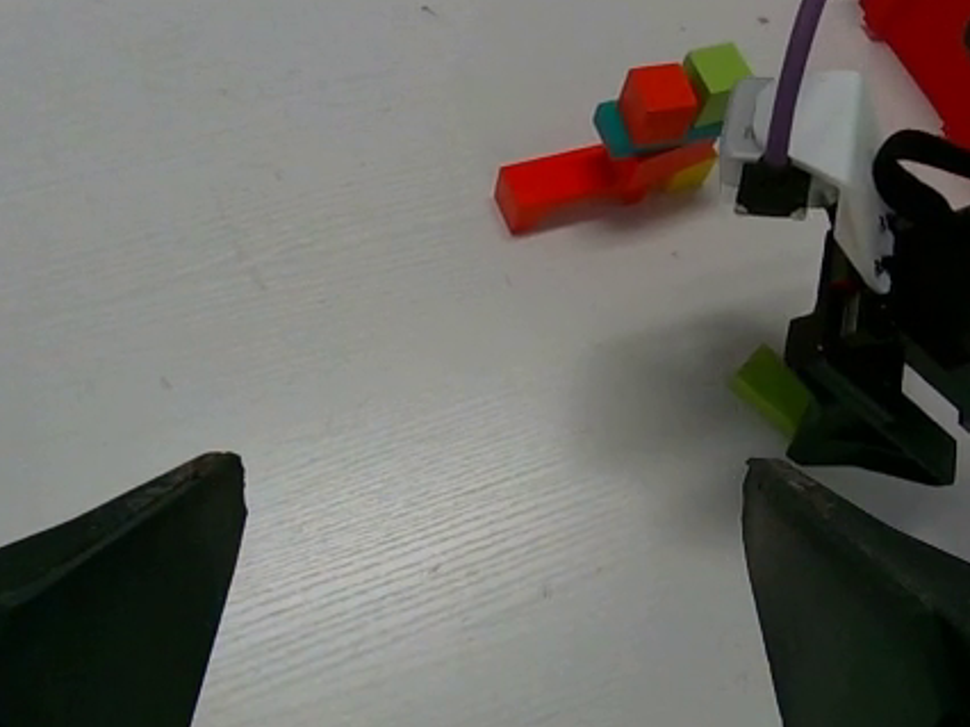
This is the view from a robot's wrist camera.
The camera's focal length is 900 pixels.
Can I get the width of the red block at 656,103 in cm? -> 3.5 cm
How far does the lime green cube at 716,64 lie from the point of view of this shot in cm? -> 40.7 cm
